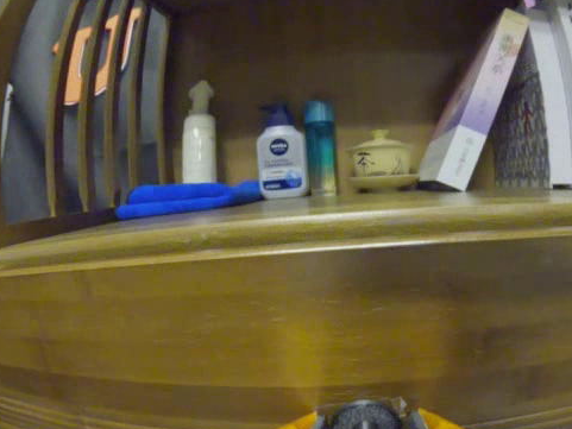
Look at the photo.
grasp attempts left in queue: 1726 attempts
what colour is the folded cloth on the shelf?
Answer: The folded cloth is bright blue.
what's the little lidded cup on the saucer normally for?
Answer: It's normally used for brewing and drinking tea.
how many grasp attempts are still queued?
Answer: There are 1726 grasp attempts left in the queue.
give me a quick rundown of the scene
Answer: A wooden shelf holds a folded cloth, a few toiletry bottles, a lidded cup on a saucer and some boxes at the right, one of them leaning. Wooden slats stand at the left end, and part of the gripper with orange edges shows at the bottom of the frame.
Which has the lower depth value, the white pump bottle at (198, 138) or the folded blue cloth at (184, 197)? Reply in plain English.
Answer: The folded blue cloth is in front.
